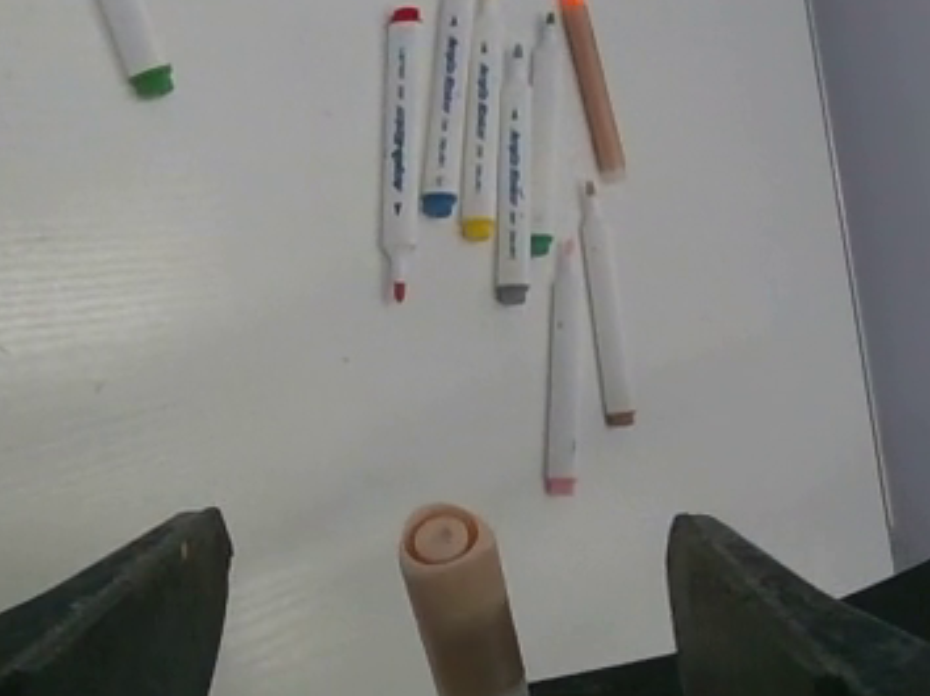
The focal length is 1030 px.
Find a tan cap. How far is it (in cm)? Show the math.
Location: (453, 560)
Edges: (415, 616), (505, 593)
Size in the image = sqrt((505 - 415)^2 + (616 - 593)^2) = 93 px
True size: about 1.2 cm
Depth = focal length * true size / size in the image = 1030 * 1.2 / 93 = 13.3 cm
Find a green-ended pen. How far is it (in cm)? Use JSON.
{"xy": [148, 69], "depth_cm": 29.9}
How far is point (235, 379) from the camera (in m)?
0.33
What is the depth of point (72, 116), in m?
0.29
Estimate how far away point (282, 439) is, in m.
0.34
